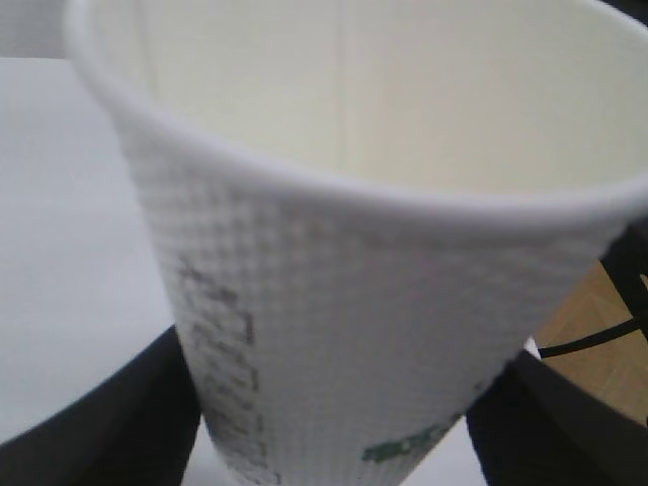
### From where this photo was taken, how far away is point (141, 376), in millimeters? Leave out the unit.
91

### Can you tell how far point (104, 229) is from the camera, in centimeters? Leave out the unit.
33.5

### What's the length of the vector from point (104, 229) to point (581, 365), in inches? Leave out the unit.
37.3

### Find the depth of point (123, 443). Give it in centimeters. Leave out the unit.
7.7

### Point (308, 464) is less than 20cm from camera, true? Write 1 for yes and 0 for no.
1

